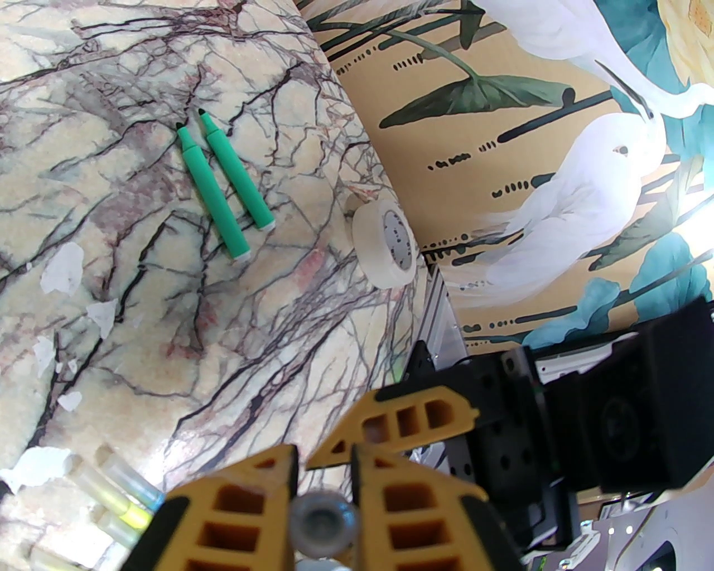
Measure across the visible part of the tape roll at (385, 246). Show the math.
Physical span ≈ 11.2 cm
Opposite edges: (371, 202), (398, 286)
Apparent span = √((398 − 371)² + (286 − 202)²) = 88 px
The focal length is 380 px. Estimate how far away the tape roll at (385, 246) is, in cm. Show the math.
Depth = focal length × physical span ÷ apparent span = 380 × 11.2 ÷ 88 = 48.4 cm
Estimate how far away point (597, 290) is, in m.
0.603
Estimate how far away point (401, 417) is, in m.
0.127
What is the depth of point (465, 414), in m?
0.120
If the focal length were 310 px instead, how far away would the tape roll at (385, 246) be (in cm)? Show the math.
Depth = focal length × physical span ÷ apparent span = 310 × 11.2 ÷ 88 = 39.5 cm
